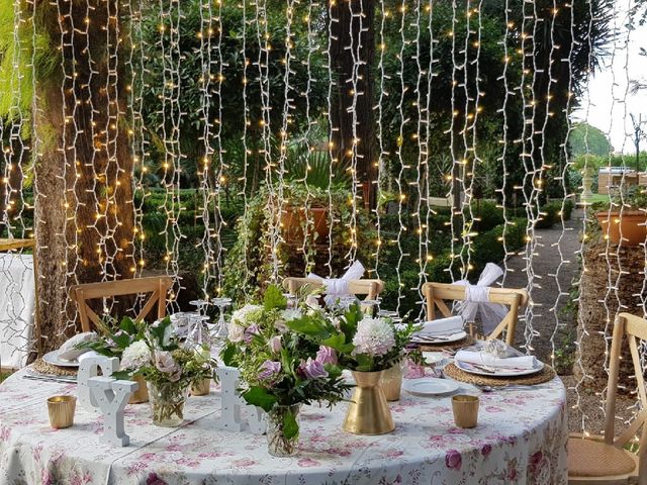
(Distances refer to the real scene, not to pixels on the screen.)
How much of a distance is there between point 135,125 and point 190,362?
2855 millimetres

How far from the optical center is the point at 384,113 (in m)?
6.05

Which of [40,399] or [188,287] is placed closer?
[40,399]

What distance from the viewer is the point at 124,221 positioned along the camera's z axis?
4121 millimetres

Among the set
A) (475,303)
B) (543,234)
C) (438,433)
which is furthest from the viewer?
(543,234)

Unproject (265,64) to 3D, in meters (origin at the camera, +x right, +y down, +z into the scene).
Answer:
(-0.32, -1.00, 4.20)

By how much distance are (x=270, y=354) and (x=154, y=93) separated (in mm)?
3180

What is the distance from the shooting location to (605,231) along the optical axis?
378 cm

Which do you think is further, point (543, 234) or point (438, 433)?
point (543, 234)

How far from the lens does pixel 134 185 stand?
432 cm

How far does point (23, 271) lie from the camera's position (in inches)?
160

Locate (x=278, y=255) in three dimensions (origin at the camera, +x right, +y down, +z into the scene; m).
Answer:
(-0.25, 0.07, 4.17)

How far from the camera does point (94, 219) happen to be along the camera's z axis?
159 inches

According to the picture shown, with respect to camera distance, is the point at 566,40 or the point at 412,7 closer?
the point at 566,40

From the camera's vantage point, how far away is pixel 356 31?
4828mm

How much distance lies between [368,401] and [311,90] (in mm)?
3087

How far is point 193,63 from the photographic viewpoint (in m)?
4.27

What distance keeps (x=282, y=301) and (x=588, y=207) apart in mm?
2676

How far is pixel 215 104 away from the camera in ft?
14.5

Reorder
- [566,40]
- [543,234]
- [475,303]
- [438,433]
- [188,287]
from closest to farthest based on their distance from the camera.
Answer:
[438,433] → [475,303] → [188,287] → [566,40] → [543,234]

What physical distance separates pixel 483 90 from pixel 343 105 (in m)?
1.02

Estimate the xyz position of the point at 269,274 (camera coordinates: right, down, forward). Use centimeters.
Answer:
(-31, 18, 427)

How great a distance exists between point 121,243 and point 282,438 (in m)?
2.82
